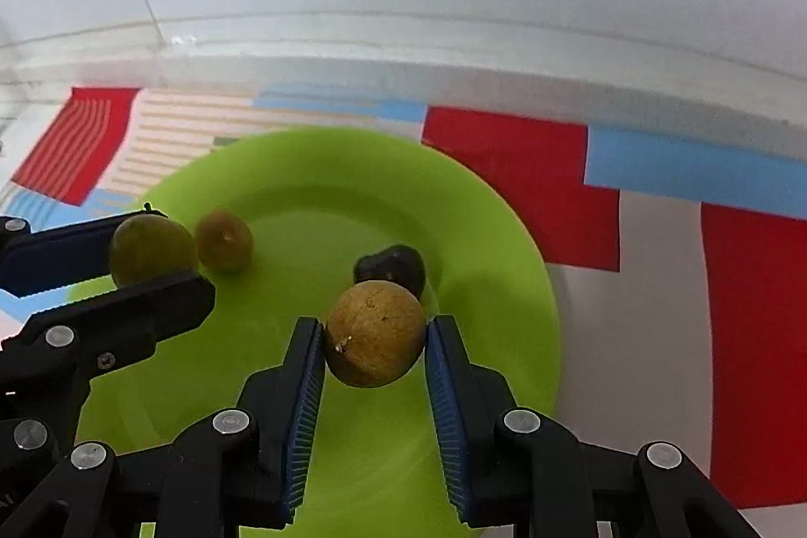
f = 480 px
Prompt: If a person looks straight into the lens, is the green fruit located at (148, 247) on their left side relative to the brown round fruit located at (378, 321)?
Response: No.

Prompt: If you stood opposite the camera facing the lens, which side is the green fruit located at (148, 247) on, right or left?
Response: Right.

